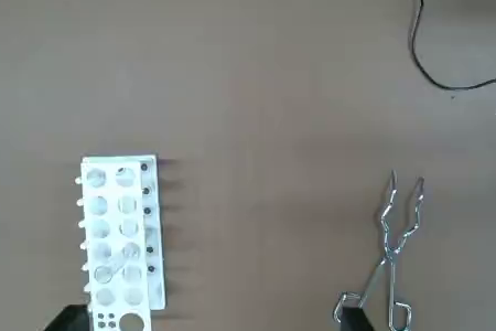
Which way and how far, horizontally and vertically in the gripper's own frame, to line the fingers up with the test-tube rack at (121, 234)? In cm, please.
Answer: Left by 13.8 cm; down by 6.5 cm.
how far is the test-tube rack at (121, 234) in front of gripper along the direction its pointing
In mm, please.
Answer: 340 mm.
